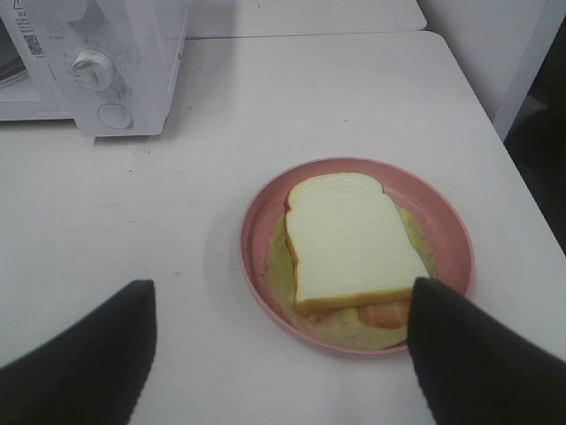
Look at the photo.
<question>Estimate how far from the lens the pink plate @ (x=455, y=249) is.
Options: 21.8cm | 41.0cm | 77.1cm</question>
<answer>41.0cm</answer>
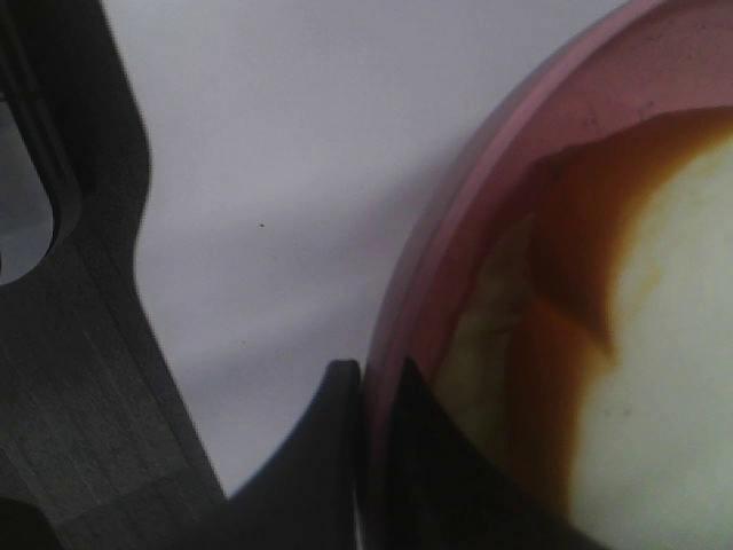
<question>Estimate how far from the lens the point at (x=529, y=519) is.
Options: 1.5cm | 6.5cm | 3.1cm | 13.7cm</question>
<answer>6.5cm</answer>
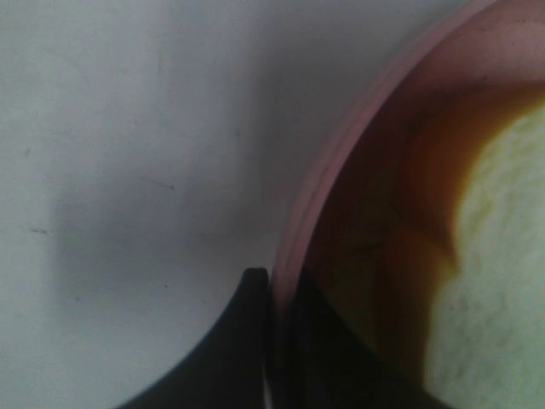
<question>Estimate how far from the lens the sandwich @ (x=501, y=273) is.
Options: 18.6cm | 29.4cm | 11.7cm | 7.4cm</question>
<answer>11.7cm</answer>
